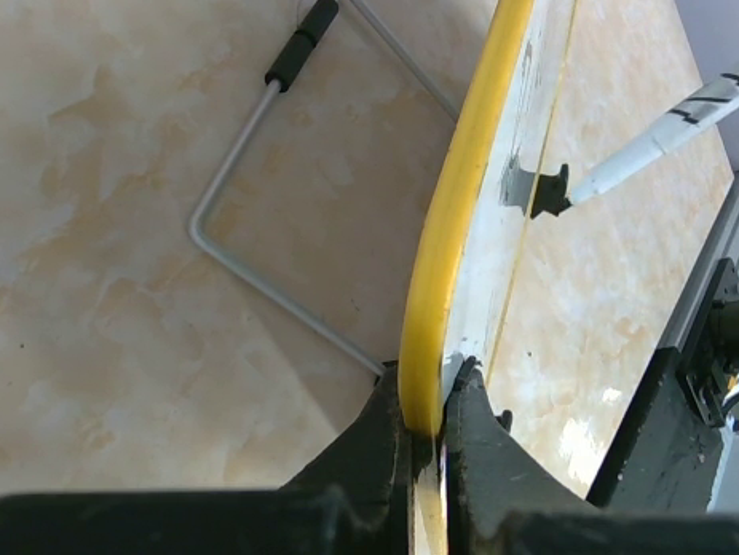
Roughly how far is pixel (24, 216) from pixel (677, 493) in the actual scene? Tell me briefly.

Pixel (677, 493) lies at a distance from pixel (24, 216) of about 17.7 inches.

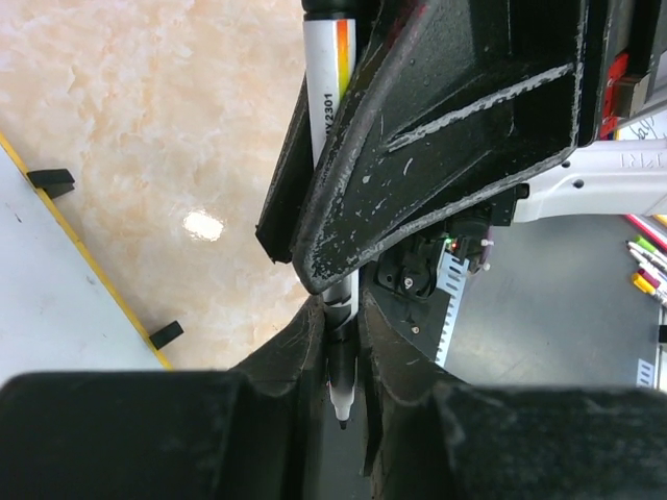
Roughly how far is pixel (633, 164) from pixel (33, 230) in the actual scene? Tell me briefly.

Pixel (33, 230) lies at a distance from pixel (633, 164) of about 17.9 inches.

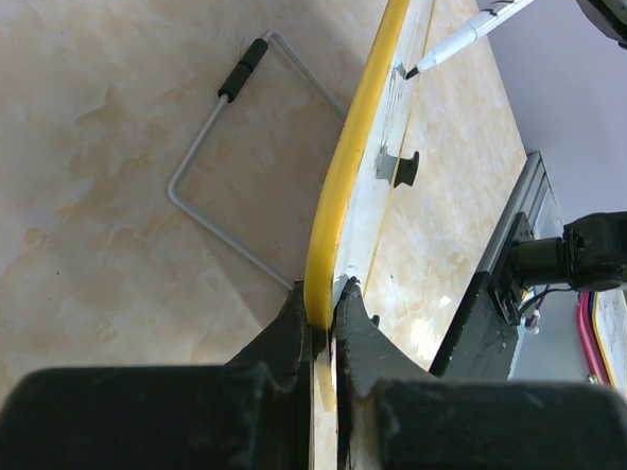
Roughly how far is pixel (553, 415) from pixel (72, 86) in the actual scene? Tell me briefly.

Pixel (72, 86) lies at a distance from pixel (553, 415) of about 8.7 inches.

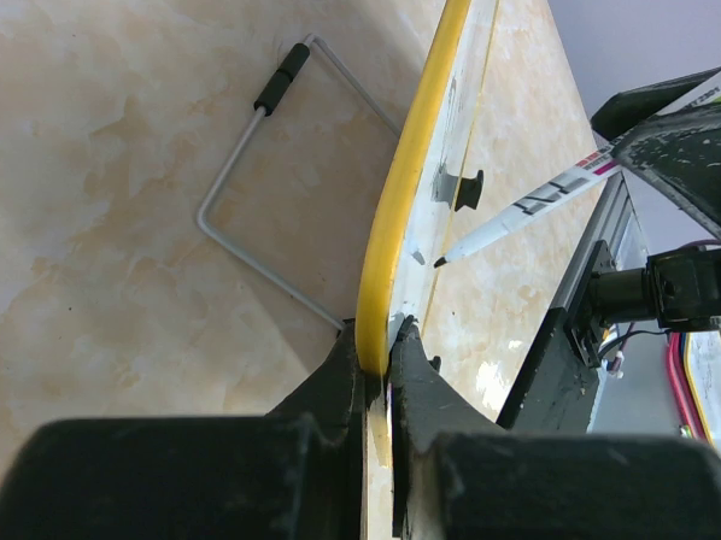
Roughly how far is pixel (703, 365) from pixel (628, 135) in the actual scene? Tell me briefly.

Pixel (628, 135) lies at a distance from pixel (703, 365) of about 37.4 inches.

